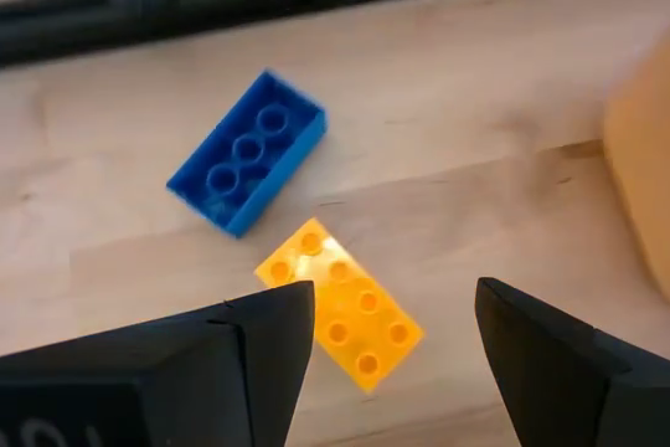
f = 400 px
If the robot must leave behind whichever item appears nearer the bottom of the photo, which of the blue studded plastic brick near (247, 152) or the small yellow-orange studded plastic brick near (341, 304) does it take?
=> The blue studded plastic brick.
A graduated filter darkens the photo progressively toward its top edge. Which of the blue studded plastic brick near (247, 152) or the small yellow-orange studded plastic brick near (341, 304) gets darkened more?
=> The blue studded plastic brick.
